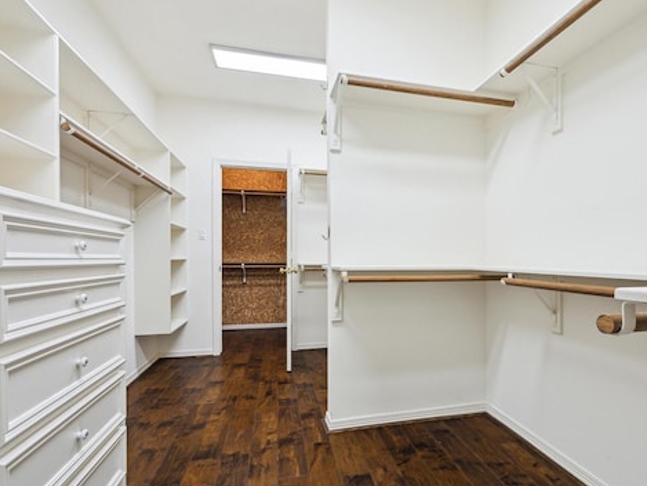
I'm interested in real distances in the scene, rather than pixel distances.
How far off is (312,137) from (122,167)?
1908 millimetres

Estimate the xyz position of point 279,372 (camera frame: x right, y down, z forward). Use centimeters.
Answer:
(-37, 114, 300)

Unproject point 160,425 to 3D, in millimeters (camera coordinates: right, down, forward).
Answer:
(-950, 1092, 2078)

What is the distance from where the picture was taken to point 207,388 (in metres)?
2.65

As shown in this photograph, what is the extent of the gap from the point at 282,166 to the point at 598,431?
10.5ft

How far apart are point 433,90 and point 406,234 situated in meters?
0.80

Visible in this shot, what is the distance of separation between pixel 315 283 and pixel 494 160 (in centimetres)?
223

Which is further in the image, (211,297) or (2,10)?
(211,297)

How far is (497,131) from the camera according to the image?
2023 millimetres

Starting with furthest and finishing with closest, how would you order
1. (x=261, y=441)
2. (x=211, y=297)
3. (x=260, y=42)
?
(x=211, y=297)
(x=260, y=42)
(x=261, y=441)

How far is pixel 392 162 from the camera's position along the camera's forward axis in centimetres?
205

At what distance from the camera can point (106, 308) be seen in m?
1.35

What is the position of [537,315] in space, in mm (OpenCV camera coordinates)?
(1140, 386, 1682)

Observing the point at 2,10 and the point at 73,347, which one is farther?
the point at 2,10

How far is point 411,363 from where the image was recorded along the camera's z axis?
79.5 inches

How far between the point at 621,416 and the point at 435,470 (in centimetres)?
81

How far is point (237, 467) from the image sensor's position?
1.63 metres

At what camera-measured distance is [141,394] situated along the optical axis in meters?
2.57

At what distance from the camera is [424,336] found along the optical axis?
2.04 meters

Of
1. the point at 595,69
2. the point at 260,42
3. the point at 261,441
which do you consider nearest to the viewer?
the point at 595,69

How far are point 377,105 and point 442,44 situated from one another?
581 millimetres

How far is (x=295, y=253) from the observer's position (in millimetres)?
3205

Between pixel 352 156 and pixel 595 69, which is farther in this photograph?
pixel 352 156
